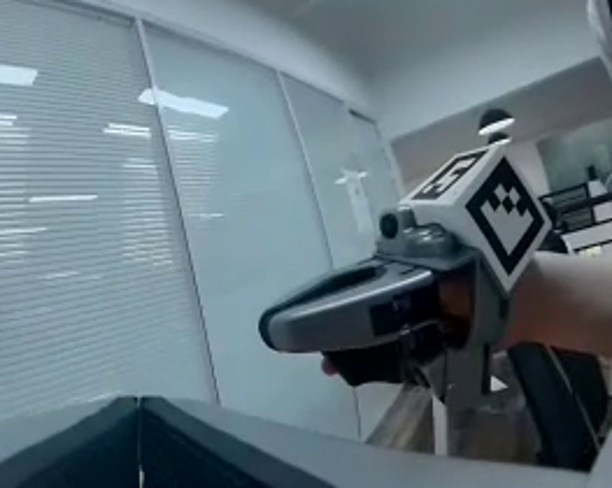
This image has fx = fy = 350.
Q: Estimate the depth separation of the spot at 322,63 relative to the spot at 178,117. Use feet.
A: 5.3 ft more distance.
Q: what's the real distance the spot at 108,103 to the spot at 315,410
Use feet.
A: About 5.7 ft, straight-line.
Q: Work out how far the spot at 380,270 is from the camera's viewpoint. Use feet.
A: Its depth is about 0.9 ft.
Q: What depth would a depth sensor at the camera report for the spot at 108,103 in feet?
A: It's about 3.5 ft away.
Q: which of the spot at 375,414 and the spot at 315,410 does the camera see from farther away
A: The spot at 375,414, it's more distant.
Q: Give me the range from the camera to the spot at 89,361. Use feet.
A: Estimated at 2.8 ft.
